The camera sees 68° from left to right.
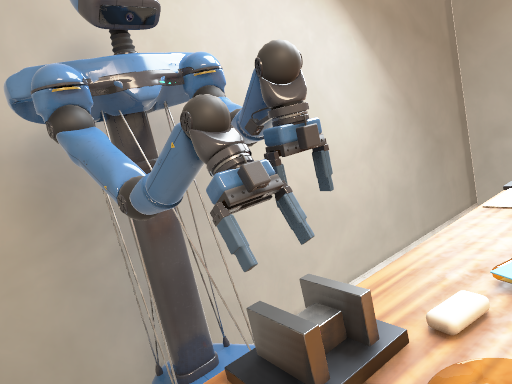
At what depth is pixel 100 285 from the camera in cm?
158.5

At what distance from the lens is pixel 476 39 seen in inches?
113.83

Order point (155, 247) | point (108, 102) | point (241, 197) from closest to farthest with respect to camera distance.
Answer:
point (241, 197) → point (108, 102) → point (155, 247)

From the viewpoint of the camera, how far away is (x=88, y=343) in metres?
1.560

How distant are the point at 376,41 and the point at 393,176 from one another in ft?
3.108

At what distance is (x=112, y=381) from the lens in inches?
63.62

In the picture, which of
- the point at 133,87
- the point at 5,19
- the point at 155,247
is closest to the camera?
the point at 133,87

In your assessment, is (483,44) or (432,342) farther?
(483,44)

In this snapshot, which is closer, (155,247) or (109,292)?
(155,247)

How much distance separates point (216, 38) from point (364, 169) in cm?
129.3

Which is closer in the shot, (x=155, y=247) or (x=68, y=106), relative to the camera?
(x=68, y=106)

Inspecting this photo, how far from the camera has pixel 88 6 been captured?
1001 mm

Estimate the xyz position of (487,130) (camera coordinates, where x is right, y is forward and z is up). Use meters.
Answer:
(1.832, 3.007, 0.487)

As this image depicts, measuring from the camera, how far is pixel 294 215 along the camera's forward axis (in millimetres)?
550

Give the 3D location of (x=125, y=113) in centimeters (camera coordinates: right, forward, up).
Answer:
(-41.6, 121.1, 25.0)

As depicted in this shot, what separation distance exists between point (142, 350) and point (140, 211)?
116.2 centimetres

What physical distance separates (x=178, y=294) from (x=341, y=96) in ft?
5.454

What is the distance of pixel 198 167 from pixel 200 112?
117 mm

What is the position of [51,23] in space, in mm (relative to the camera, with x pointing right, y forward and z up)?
(-793, 1474, 654)

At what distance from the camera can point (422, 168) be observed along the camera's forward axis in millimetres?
2955

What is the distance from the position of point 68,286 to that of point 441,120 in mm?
2932

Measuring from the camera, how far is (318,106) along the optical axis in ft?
7.561

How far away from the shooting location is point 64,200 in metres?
1.505
